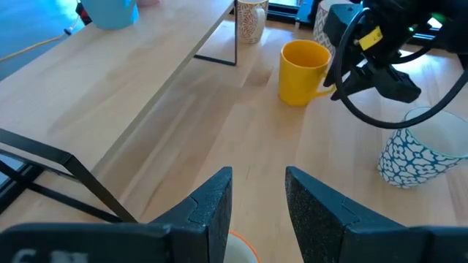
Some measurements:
**right or left: gripper position relative to the blue mug at column 112, row 14 in the photo?**
Right

**Which side of the image would the blue-patterned cream mug at column 426, row 147 move toward on its way to the yellow-patterned mug at column 306, row 55, the left or the right?**
Left

**If the yellow-patterned mug at column 306, row 55 were pushed to the blue-patterned cream mug at column 426, row 147, would it move closer to the viewer or farther from the viewer?**
Closer

**To bring the blue-patterned cream mug at column 426, row 147 over to the blue mug at column 112, row 14, does the robot need to move it down or up in the image?**
Up

**Would a 600 mm advance of the gripper push its fingertips past the spot where they're even with the blue mug at column 112, row 14?**
Yes

**Should the gripper move down or up in the image to stay away from the yellow-patterned mug at column 306, row 55?**
Down

